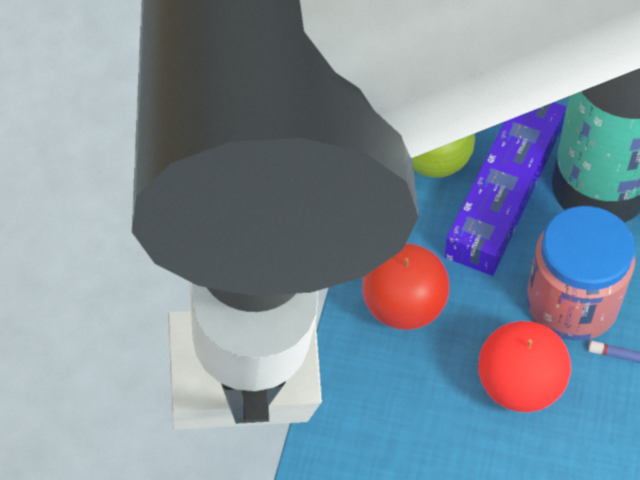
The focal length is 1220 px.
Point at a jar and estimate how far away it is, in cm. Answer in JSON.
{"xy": [580, 272], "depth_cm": 95.1}
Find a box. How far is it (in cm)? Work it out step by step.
Location: (504, 188)
Opposite edges: (480, 170), (530, 193)
Apparent size = √((530 - 480)² + (193 - 170)²) = 55 px
True size ≈ 4.9 cm
Depth = focal length · true size / apparent size = 1220 · 4.9 / 55 = 108.7 cm
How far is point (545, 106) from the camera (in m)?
1.119
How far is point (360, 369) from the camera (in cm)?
102.2
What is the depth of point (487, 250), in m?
1.039
